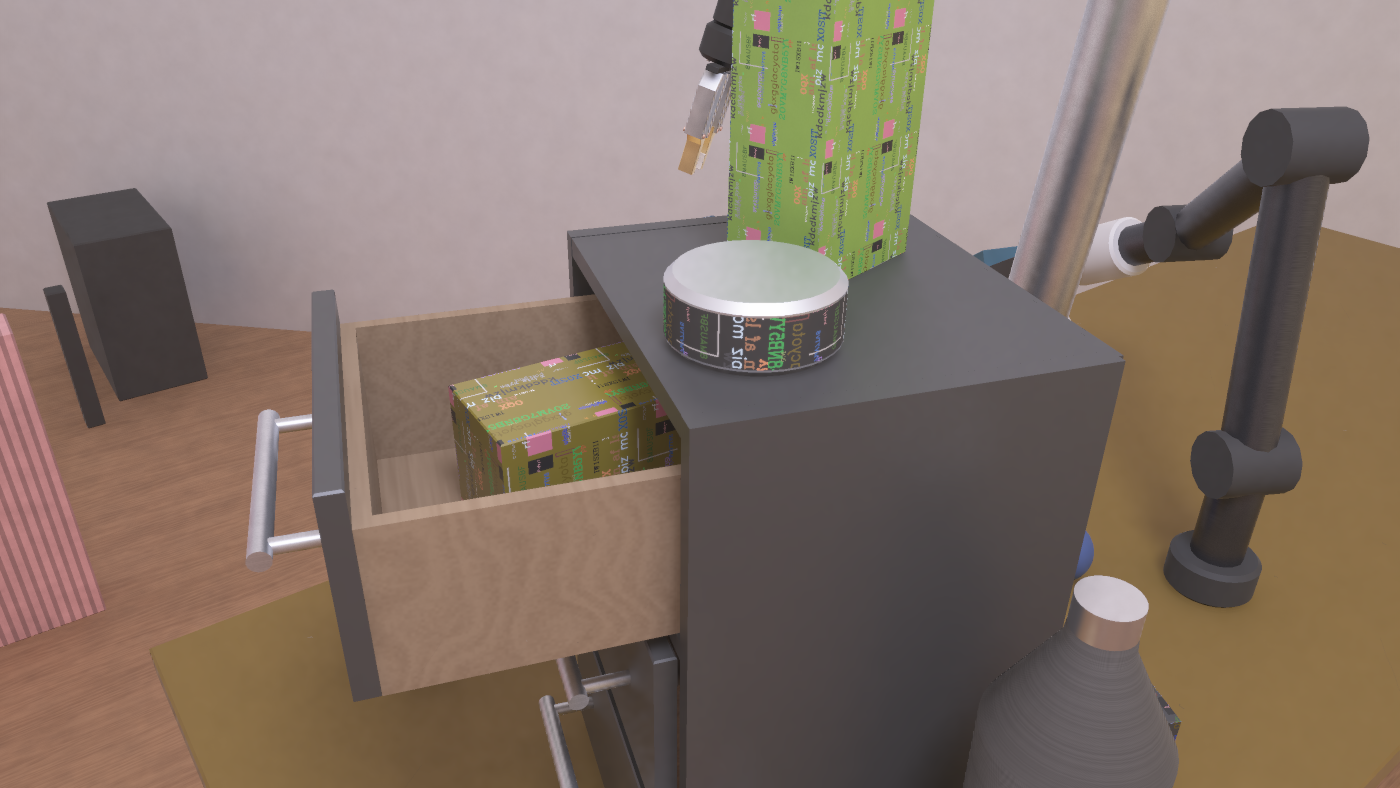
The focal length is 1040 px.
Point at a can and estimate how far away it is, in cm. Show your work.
Pixel: (754, 307)
Opposite edges: (663, 308), (846, 308)
Span in pixels = 846 - 663 = 183 px
Real span ≈ 8.1 cm
Depth = focal length × real span / span in pixels = 1040 × 8.1 / 183 = 46.0 cm
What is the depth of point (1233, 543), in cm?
89.0
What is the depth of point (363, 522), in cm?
41.7
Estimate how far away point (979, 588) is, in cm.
51.7
